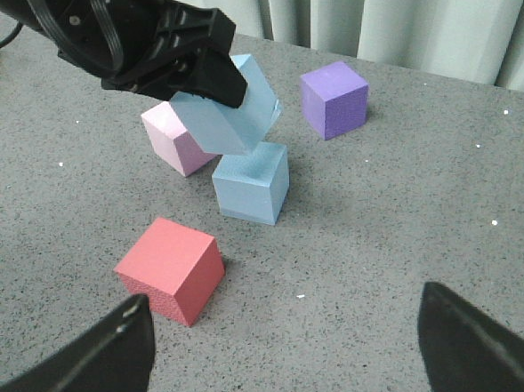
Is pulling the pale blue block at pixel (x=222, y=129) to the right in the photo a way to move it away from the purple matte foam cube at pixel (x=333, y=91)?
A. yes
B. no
B

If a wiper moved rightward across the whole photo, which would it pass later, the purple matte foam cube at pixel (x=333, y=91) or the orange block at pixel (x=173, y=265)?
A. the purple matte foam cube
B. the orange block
A

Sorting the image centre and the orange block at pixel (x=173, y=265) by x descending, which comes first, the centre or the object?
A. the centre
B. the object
A

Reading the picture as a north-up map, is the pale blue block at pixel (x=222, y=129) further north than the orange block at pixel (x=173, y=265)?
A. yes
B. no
A

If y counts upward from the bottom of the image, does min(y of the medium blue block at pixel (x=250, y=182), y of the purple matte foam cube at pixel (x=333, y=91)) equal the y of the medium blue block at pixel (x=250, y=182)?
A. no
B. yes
B

